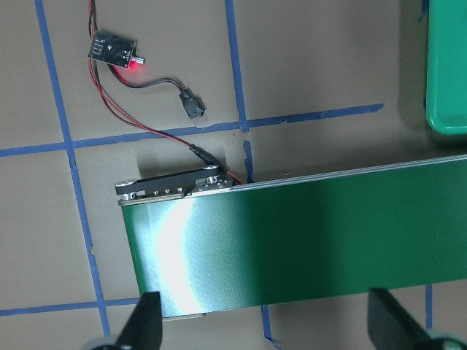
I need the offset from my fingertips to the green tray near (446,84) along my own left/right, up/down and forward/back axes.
right: 25.9 cm, up: 14.5 cm and forward: 29.7 cm
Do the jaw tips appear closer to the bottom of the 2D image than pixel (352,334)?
no
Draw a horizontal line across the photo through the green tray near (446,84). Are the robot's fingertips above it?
no
